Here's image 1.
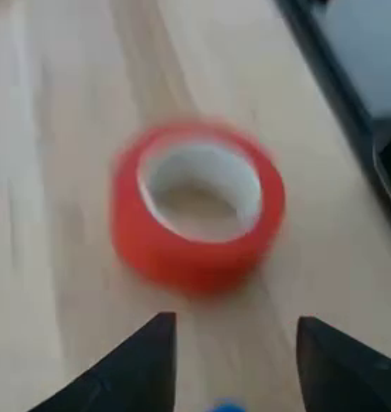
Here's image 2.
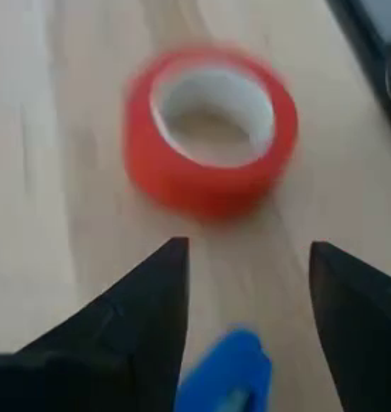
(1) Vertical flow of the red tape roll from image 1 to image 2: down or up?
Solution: Up
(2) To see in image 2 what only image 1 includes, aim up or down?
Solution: Up
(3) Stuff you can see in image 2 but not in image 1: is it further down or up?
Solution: Down
